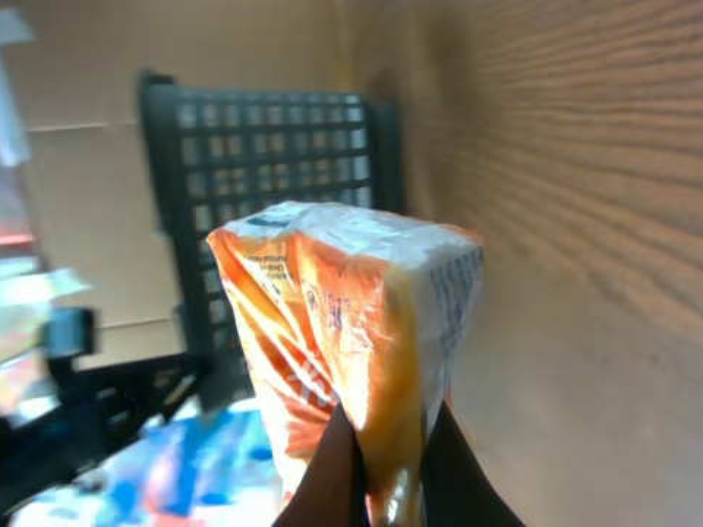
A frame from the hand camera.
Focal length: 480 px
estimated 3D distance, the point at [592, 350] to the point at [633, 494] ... 70mm.
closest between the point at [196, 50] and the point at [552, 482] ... The point at [552, 482].
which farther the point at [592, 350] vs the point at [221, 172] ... The point at [221, 172].
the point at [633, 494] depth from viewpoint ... 221mm.
